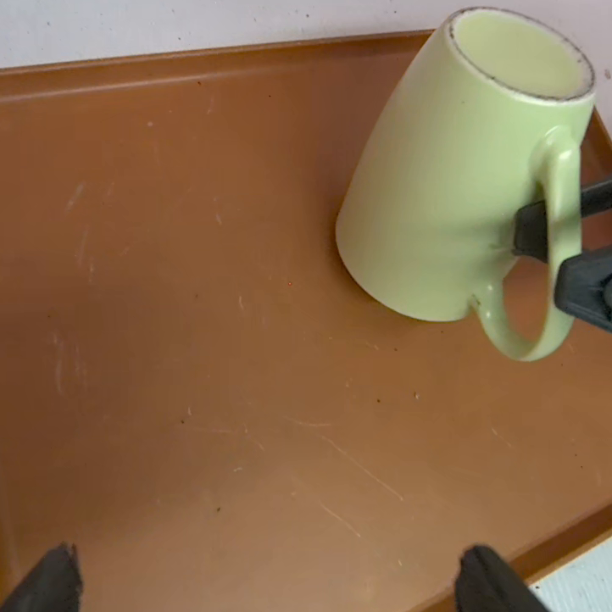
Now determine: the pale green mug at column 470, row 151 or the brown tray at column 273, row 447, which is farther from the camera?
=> the brown tray
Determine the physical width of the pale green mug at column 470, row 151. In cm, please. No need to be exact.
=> around 8cm
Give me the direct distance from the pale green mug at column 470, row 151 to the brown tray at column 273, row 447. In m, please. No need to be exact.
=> around 0.14m
